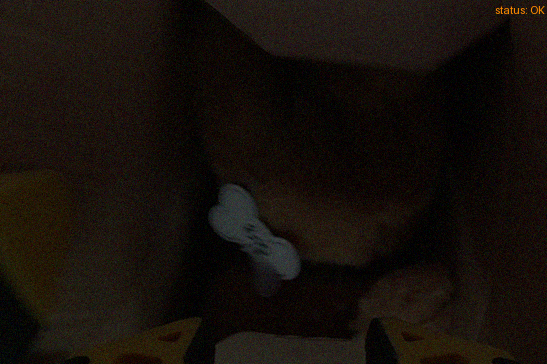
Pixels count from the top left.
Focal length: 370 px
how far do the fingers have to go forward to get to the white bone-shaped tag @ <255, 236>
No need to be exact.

7 cm

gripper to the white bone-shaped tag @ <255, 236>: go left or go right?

left

